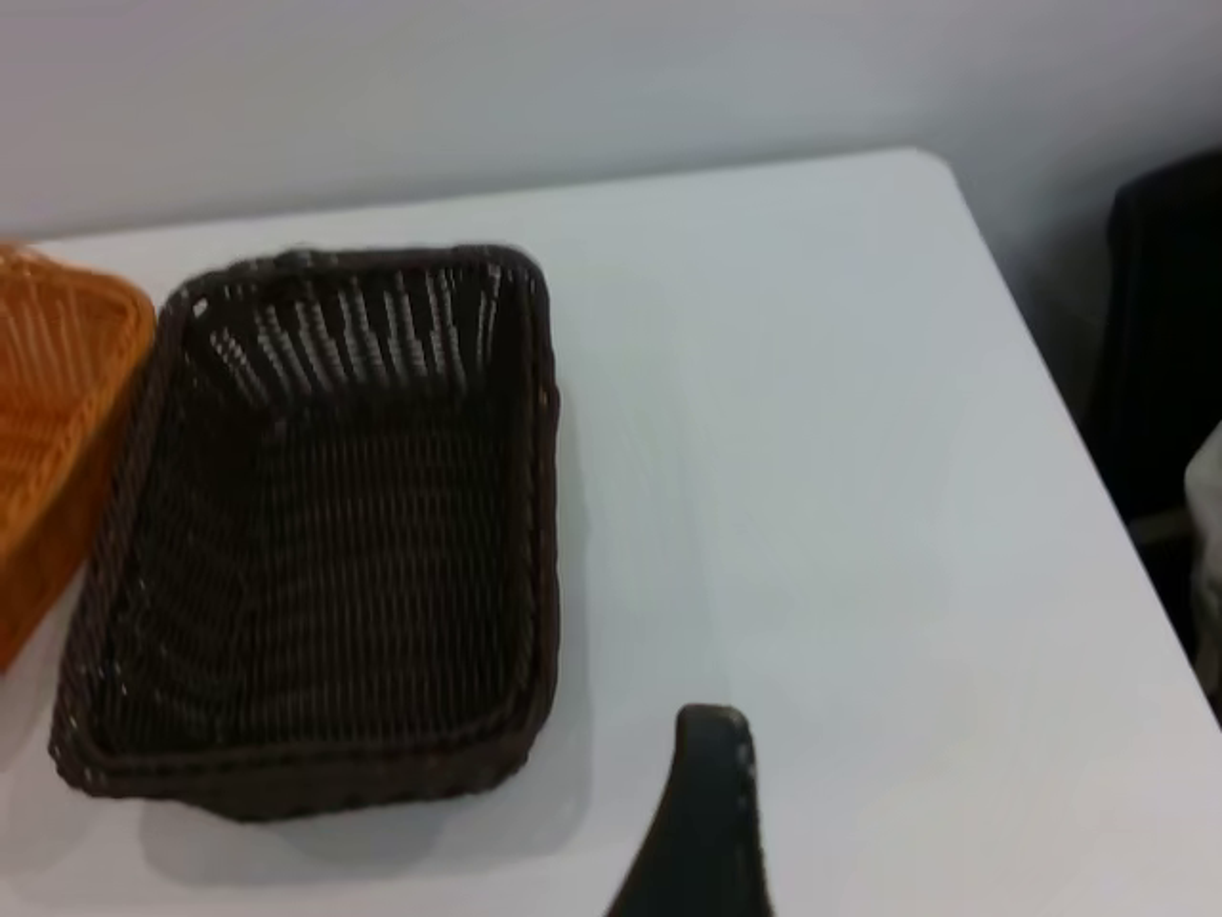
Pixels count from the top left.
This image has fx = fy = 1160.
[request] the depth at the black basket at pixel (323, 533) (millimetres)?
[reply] 607 millimetres
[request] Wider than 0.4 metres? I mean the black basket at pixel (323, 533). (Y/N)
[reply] N
